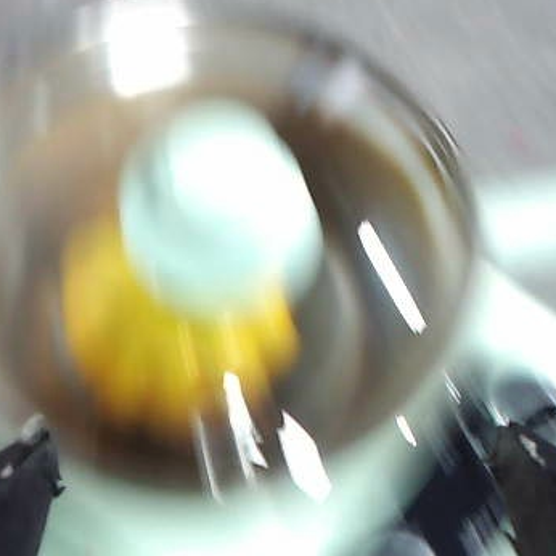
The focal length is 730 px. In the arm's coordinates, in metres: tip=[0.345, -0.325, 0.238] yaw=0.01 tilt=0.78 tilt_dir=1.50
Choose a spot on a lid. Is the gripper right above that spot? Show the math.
Lid: at (217, 201)
Where the gripper would land: (263, 499)
Offset right in the image ≈ -0.012 m
Offset up in the image ≈ 0.058 m
Image right, in the arm's axes = (cos(yaw), sin(yaw)) = (cos(0.01), sin(0.01)) = (1.000, 0.010)
Image up, in the arm's axes = (-sin(yaw), cos(yaw)) = (-0.010, 1.000)
Move = offset right × image right + offset up × image up = -0.012 × (1.000, 0.010) + 0.058 × (-0.010, 1.000) = (-0.013, 0.058) m
Target = tip + move = (0.345, -0.325) + (-0.013, 0.058) = (0.332, -0.267) m
Distance to move = √((-0.013)² + 0.058²) = 0.059 m
Lined up (within 0.02 m)? 0.059 ≥ 0.02, so no
